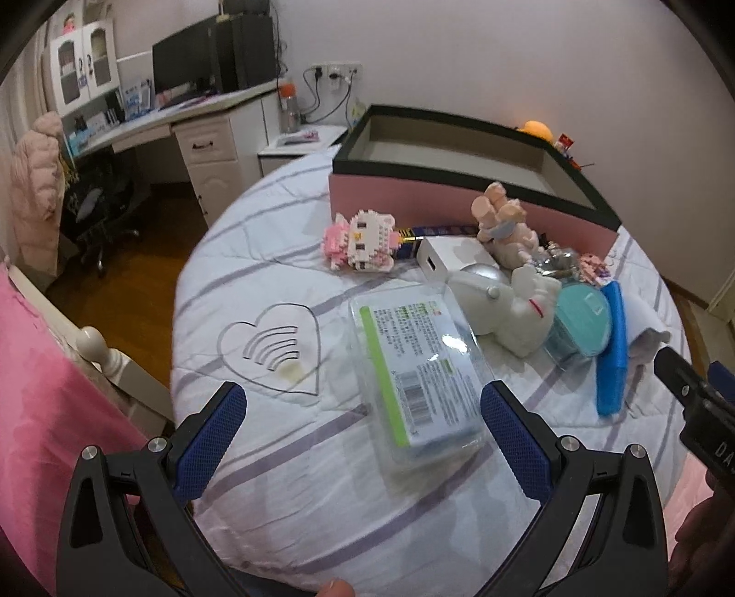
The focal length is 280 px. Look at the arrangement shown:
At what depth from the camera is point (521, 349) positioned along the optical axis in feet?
0.494

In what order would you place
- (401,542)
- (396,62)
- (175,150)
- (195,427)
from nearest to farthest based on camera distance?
(195,427), (401,542), (396,62), (175,150)

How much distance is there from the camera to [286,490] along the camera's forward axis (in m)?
0.111

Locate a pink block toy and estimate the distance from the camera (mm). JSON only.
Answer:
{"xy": [363, 241], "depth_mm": 188}

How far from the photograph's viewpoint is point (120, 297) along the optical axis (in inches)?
43.04

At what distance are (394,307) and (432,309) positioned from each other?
0.019m

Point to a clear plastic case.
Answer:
[418, 363]

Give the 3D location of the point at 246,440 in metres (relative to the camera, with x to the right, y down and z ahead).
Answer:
(-0.059, 0.072, 0.126)

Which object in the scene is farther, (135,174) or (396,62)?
(135,174)

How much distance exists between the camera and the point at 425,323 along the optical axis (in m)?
0.135

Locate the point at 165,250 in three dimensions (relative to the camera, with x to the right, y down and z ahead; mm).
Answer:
(-1102, -291, 1307)

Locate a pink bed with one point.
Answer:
(42, 381)

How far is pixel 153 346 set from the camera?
36.99 inches

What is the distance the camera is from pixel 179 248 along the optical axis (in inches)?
51.73

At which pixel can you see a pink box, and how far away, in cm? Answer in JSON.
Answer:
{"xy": [460, 193], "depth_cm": 20.1}

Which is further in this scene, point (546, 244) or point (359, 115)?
point (359, 115)

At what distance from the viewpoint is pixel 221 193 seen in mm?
1061

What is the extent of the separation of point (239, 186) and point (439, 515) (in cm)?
122.1

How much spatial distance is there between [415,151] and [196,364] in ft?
1.172

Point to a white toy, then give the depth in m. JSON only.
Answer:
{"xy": [515, 308], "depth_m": 0.142}

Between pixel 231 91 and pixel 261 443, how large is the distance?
130.5cm

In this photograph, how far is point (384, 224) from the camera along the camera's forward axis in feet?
0.640
